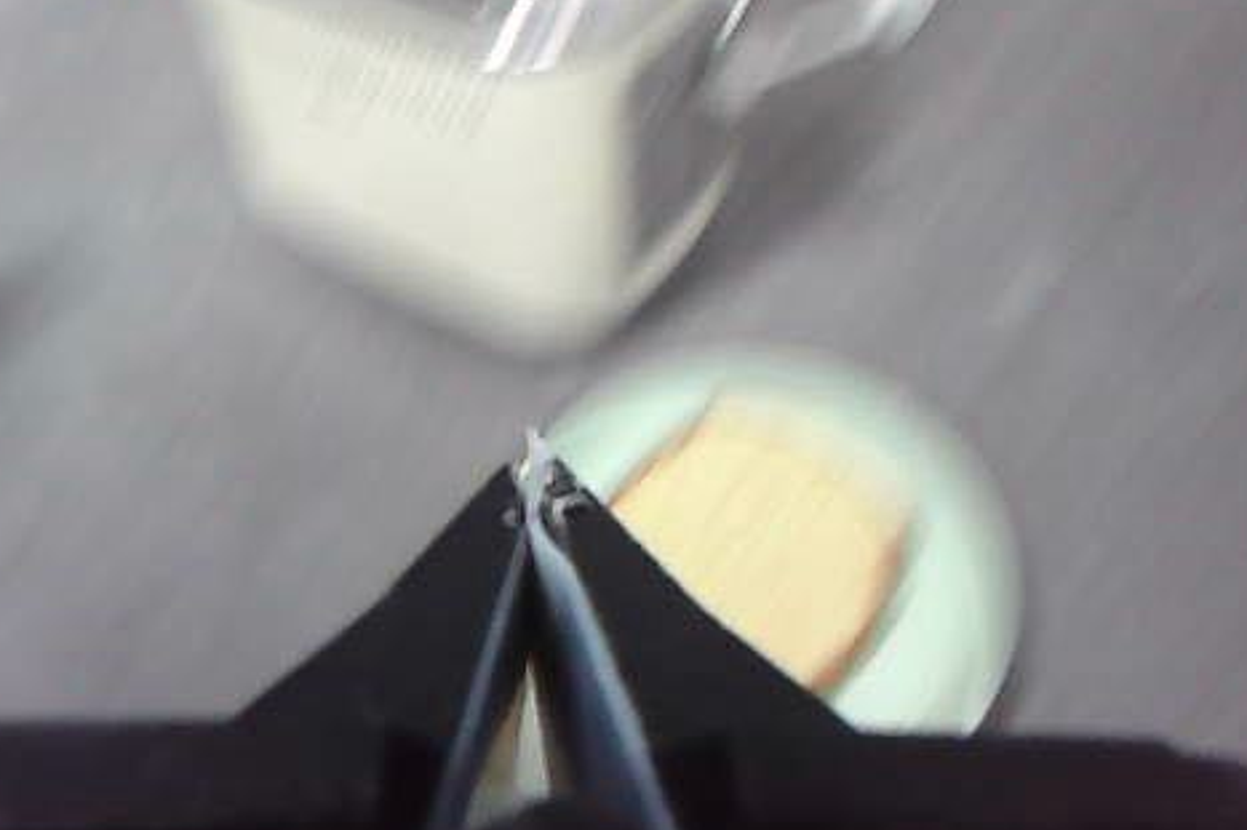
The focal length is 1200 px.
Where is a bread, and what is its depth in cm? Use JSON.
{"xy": [759, 513], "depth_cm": 48.2}
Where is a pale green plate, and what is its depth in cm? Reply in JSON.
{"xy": [930, 668], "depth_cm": 44.9}
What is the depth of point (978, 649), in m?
0.45
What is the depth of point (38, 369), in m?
0.60
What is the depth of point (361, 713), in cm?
8.0
